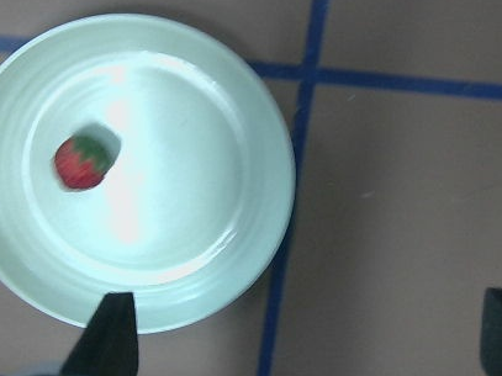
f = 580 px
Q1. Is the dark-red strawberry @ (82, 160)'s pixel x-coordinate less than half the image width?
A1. yes

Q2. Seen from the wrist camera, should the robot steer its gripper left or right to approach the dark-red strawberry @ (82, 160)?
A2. left

